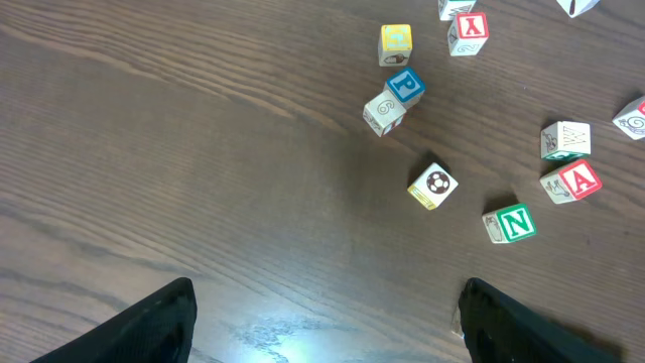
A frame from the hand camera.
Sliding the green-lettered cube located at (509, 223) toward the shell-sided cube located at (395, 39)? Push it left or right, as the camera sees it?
left
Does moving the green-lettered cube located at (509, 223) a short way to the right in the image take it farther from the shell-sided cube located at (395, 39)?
yes
